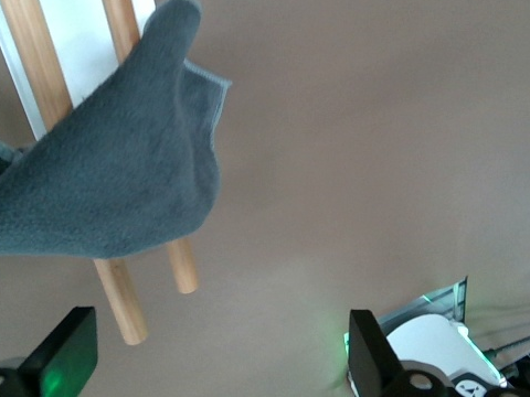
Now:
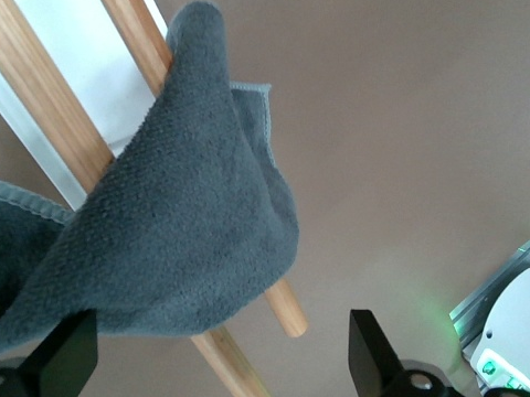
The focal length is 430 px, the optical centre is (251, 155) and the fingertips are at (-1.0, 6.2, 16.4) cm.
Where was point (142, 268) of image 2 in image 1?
[67, 202]
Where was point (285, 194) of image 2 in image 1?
[212, 174]
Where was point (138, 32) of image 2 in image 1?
[119, 16]
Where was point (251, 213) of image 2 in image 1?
[166, 181]
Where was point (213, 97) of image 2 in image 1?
[156, 85]
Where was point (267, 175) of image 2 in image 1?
[201, 155]
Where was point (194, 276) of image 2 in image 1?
[106, 217]
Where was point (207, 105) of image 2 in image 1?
[148, 90]
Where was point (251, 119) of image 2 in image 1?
[206, 105]
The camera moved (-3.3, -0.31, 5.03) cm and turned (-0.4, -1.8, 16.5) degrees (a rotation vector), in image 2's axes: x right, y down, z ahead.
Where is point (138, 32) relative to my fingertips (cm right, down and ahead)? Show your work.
Same point in image 1: (119, 16)
Lens distortion: small
Without the rotation = (119, 16) rotated by (0.4, 1.8, -16.5) degrees = (99, 55)
Shift in x = 99 - 138 = -39 px
Pixels from centre = 99 - 251 = -152 px
Depth = (focal length * move right - pixels from centre * move ahead) / shift = (430 * (-3.3) - (-152) * 5.03) / (-39) = (-1419 - (-764.56)) / (-39) = -654.44 / (-39) = 16.8 cm
Right of the camera = (x - centre x) * depth / focal length = (138 - 251) * 16.8 / 430 = -4.4 cm
Down from the camera = (y - centre y) * depth / focal length = (32 - 155) * 16.8 / 430 = -4.8 cm
Offset = (right, down, depth) - fingertips = (-4.4, -4.8, 16.8) - (-1.0, 6.2, 16.4) = (-3.4, -11.0, 0.4) cm
Would closing now pinch that exact spot? no
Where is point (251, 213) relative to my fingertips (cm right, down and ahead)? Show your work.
Same point in image 1: (166, 181)
Lens distortion: small
Without the rotation = (166, 181) rotated by (0.4, 1.8, -16.5) degrees = (190, 199)
Shift in x = 190 - 251 = -61 px
Pixels from centre = 190 - 251 = -61 px
Depth = (focal length * move right - pixels from centre * move ahead) / shift = (430 * (-3.3) - (-61) * 5.03) / (-61) = (-1419 - (-306.83)) / (-61) = -1112.17 / (-61) = 18.2 cm
Right of the camera = (x - centre x) * depth / focal length = (251 - 251) * 18.2 / 430 = 0.0 cm
Down from the camera = (y - centre y) * depth / focal length = (213 - 155) * 18.2 / 430 = 2.5 cm
Offset = (right, down, depth) - fingertips = (0.0, 2.5, 18.2) - (-1.0, 6.2, 16.4) = (1.0, -3.7, 1.8) cm
Would closing now pinch that exact spot? no
